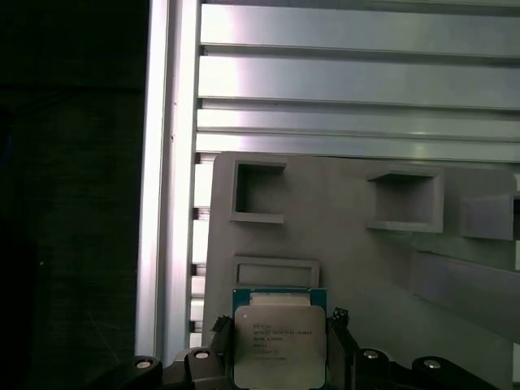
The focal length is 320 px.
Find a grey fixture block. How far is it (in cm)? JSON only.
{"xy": [409, 191], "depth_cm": 21.9}
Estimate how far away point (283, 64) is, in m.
0.235
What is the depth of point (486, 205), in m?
0.205
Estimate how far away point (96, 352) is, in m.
1.031
